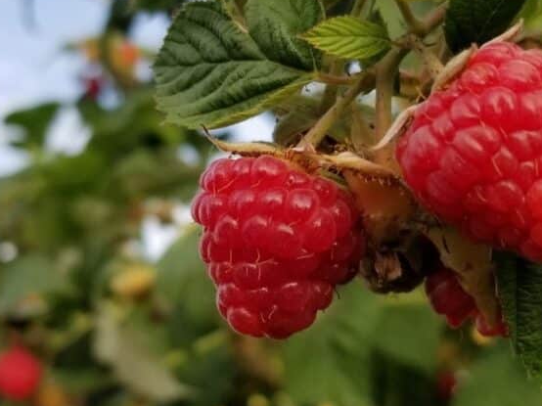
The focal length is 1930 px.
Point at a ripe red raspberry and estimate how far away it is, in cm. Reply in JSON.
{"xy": [275, 242], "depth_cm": 23.4}
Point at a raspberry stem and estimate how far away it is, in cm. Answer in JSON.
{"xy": [338, 109], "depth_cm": 23.5}
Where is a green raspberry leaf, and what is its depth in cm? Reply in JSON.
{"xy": [216, 71], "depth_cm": 24.0}
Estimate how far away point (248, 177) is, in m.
0.238
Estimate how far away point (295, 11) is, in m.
0.238
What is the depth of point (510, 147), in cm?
22.7
